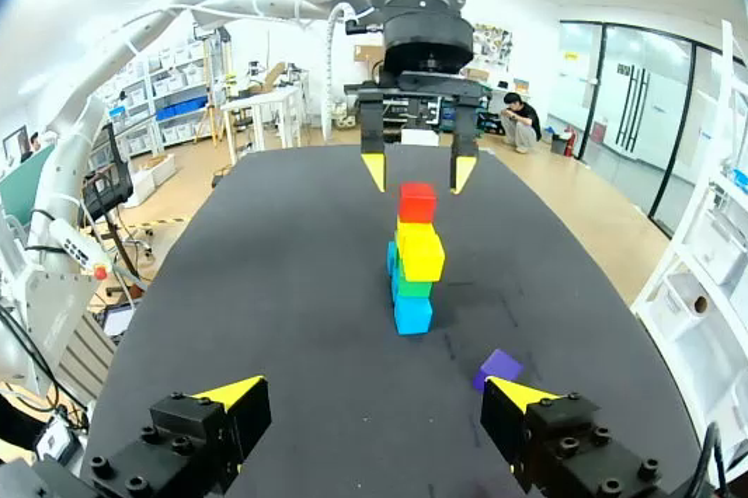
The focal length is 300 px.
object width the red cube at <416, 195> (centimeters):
3.3
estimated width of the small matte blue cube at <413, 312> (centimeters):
3.5
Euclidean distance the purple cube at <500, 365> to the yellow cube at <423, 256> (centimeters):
11.5
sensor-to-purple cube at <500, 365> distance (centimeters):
23.2
